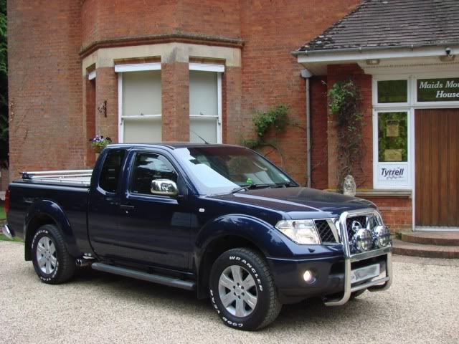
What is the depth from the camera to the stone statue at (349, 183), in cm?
1054.7
